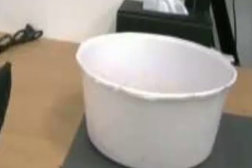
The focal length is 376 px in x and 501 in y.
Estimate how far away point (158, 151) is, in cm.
46.9
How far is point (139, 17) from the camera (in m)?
0.78
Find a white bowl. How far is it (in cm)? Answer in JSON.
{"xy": [155, 98], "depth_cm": 43.8}
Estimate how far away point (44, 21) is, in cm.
93.5
